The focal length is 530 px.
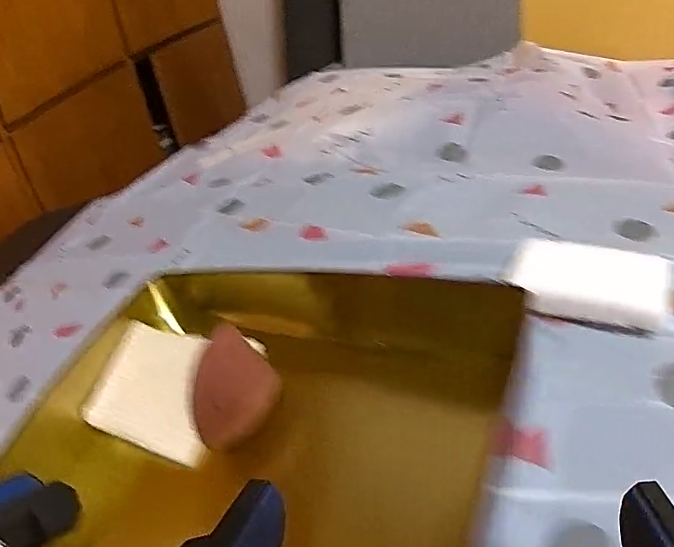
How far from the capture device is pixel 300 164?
60.4 centimetres

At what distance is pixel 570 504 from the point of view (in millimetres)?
200

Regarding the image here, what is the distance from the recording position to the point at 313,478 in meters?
0.255

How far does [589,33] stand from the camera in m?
0.798

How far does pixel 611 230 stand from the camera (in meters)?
0.363

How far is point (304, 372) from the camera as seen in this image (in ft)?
1.051

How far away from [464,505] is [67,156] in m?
1.119

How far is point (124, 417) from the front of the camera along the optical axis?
31.0 centimetres

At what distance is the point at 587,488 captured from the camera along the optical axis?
0.670 ft

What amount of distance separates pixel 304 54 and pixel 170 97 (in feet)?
1.196

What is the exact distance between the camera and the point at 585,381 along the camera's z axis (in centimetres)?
25.4

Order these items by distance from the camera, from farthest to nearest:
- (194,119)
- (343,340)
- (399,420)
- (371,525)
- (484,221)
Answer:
(194,119), (484,221), (343,340), (399,420), (371,525)

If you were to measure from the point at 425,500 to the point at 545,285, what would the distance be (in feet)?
0.478

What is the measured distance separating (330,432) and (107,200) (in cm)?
62.7

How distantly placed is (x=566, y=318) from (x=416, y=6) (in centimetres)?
85.8

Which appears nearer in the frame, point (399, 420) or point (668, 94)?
point (399, 420)

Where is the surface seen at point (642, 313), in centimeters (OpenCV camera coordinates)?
(17.1, 1.9, 26.1)

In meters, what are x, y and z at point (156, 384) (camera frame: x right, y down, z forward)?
(-0.118, 0.067, 0.321)

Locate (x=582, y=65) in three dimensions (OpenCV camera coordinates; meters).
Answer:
(0.395, -0.370, 0.779)

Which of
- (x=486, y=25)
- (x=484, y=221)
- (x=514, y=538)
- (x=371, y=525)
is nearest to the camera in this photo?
(x=514, y=538)

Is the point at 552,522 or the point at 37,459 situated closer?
the point at 552,522

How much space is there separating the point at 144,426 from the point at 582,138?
0.522 meters

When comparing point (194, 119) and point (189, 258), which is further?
point (194, 119)
